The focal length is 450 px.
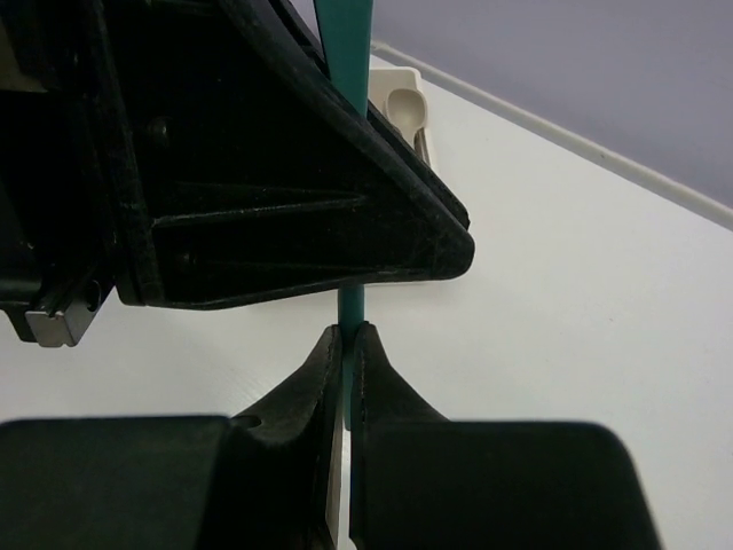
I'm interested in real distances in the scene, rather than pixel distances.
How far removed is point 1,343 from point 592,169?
0.625 meters

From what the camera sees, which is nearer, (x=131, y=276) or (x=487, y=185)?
(x=131, y=276)

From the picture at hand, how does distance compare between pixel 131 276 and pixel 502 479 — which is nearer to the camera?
pixel 502 479

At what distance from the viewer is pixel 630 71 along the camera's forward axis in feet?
1.621

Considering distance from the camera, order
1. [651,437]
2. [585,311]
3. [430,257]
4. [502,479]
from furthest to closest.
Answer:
[585,311] → [651,437] → [430,257] → [502,479]

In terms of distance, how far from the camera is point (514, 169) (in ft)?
1.719

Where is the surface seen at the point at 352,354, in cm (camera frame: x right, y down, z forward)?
(-0.4, 1.9, 11.5)

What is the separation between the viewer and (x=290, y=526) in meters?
0.057

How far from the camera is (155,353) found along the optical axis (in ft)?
1.271

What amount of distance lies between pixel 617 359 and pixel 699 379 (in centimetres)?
6.9

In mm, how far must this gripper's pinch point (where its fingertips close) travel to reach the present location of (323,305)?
271

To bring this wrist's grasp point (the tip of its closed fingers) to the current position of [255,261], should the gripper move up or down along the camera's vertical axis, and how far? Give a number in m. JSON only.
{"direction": "up", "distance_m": 0.023}

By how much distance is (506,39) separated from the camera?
1.841 feet

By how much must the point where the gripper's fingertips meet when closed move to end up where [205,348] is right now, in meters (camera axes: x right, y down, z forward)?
(-0.136, 0.042, 0.242)

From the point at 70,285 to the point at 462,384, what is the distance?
33.1 cm

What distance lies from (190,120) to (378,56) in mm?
648

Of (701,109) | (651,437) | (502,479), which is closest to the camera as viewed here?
(502,479)

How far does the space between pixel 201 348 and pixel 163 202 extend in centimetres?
31.9

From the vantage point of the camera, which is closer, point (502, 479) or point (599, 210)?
point (502, 479)

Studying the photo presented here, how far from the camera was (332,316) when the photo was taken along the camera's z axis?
1.353 feet

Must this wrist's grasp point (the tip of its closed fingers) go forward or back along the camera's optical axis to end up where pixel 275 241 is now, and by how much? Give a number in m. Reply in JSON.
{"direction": "back", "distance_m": 0.038}

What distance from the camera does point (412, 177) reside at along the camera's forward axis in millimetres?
109

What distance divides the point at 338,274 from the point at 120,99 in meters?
0.061

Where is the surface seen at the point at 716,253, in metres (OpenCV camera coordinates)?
(0.360, -0.025, 0.463)

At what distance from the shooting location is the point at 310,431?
6.9 centimetres

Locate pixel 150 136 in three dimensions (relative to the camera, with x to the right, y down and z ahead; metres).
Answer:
(-0.044, -0.028, 0.090)

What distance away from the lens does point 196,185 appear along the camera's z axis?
0.098 metres
